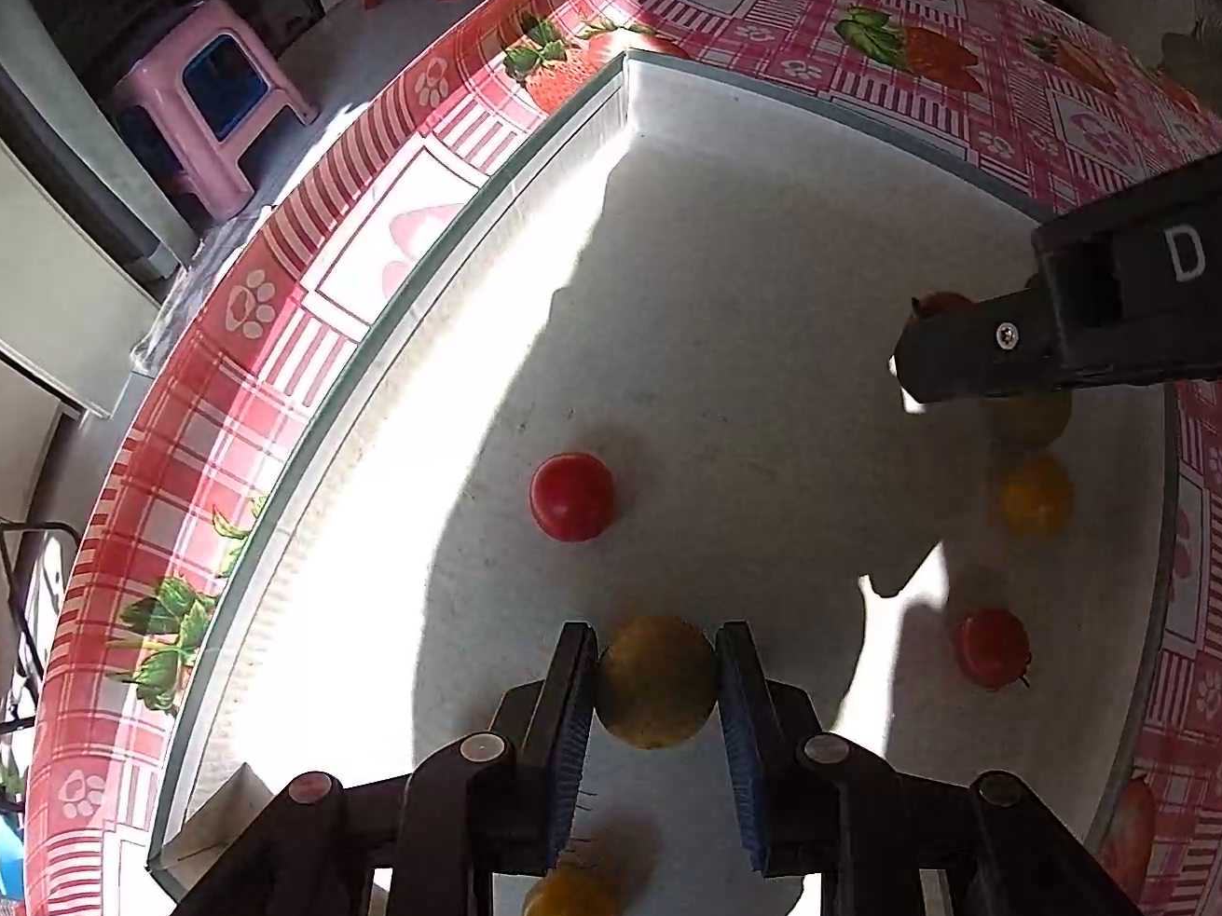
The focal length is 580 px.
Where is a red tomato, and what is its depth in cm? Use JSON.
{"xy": [569, 495], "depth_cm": 12.6}
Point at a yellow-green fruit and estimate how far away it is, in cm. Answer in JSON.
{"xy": [655, 681], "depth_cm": 10.4}
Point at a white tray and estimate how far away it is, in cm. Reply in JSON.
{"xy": [744, 275], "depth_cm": 16.5}
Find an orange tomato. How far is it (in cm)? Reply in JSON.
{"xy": [569, 911], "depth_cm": 9.8}
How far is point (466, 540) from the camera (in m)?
0.139
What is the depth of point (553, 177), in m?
0.160
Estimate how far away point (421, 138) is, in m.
0.152
